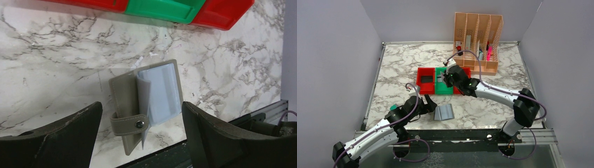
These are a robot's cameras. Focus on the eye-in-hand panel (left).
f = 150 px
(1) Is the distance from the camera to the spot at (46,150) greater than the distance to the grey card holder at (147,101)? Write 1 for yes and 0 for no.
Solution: 0
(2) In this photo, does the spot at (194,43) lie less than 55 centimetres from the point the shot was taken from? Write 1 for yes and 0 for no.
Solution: 1
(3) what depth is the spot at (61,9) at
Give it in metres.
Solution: 0.182
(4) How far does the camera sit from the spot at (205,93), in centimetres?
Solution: 34.4
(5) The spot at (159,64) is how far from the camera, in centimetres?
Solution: 26.8
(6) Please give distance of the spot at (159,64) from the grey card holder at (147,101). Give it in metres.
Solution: 0.102
